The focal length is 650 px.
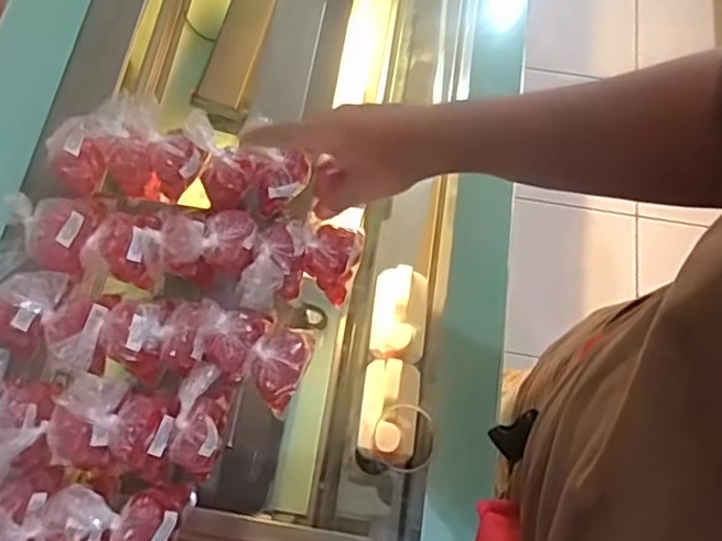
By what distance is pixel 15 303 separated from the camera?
1.857 ft

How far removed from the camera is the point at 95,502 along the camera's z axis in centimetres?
51.2

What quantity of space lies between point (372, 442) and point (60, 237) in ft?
1.443

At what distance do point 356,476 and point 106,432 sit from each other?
0.481 m

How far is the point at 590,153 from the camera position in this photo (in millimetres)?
476

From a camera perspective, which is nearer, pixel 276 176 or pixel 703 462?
pixel 703 462

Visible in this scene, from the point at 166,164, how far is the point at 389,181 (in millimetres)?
226

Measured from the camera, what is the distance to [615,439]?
0.327 m

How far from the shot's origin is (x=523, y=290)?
1.664 meters

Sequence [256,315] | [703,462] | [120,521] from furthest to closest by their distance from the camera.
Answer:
1. [256,315]
2. [120,521]
3. [703,462]

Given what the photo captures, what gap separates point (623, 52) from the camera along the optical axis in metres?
1.824

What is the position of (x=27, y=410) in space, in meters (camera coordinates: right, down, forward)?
(-0.278, 0.115, 0.543)

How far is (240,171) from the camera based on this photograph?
1.992 ft

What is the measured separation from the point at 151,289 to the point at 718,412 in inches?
19.06

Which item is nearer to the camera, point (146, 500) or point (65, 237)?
point (146, 500)

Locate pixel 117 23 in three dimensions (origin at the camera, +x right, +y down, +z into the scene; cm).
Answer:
(-38.3, -38.9, 97.7)

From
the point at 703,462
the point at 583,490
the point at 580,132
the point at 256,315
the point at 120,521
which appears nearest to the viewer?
the point at 703,462

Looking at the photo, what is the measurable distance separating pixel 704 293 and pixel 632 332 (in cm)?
10.2

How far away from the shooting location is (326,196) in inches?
23.61

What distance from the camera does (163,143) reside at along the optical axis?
60.1 centimetres

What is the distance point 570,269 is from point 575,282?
0.121 feet

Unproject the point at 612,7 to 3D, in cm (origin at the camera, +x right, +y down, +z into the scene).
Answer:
(71.0, -74.7, 178.2)

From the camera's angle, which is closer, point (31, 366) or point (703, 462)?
point (703, 462)
